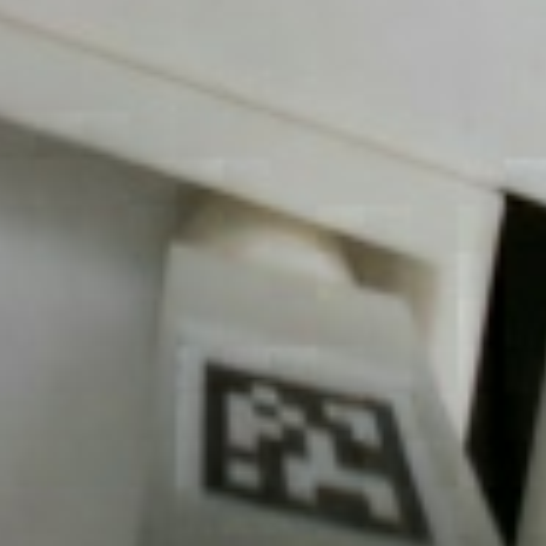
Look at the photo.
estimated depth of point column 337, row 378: 9.3 cm
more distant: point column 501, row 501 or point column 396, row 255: point column 501, row 501
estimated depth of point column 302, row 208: 12.1 cm
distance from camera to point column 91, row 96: 11.6 cm
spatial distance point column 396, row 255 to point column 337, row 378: 3.6 cm
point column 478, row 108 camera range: 12.0 cm
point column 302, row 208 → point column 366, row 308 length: 1.1 cm
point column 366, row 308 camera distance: 11.9 cm
